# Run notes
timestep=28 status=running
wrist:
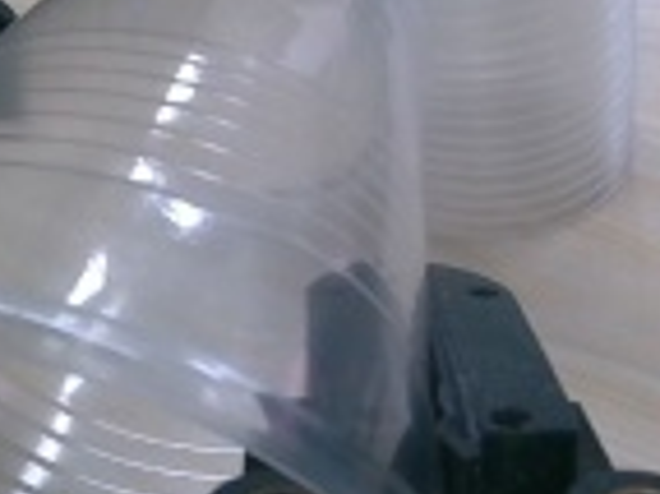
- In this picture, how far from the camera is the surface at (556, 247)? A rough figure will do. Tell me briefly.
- Roughly 25 cm from the viewpoint.
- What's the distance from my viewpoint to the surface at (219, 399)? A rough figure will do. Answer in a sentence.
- It's 7 cm away.
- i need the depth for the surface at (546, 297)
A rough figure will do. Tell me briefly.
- Approximately 24 cm.
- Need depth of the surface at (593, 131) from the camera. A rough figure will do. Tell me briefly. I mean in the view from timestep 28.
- Depth: 24 cm.
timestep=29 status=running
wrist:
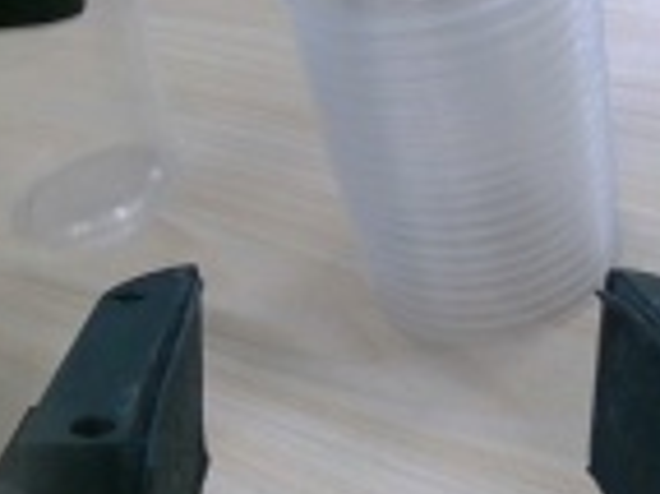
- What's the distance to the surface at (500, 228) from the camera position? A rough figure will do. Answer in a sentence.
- The depth is 24 cm.
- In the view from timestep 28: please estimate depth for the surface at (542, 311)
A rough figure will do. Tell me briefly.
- Around 23 cm.
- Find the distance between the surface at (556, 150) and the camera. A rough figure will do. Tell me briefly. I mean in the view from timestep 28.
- Maybe 24 cm.
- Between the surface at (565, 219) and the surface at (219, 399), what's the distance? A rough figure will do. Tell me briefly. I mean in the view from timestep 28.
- Estimated: 20 cm.
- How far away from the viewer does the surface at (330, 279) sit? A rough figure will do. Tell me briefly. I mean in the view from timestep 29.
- 29 cm, roughly.
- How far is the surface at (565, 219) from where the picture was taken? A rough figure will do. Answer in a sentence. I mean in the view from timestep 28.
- The depth is 26 cm.
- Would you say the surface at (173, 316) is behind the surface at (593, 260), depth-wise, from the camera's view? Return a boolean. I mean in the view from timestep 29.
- false
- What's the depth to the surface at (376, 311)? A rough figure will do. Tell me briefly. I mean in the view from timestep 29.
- Somewhere near 28 cm.
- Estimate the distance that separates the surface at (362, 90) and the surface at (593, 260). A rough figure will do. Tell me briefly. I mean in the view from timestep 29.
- Looks like 8 cm.
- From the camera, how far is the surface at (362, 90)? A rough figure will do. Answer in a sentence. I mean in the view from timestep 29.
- The camera is 22 cm from the surface at (362, 90).
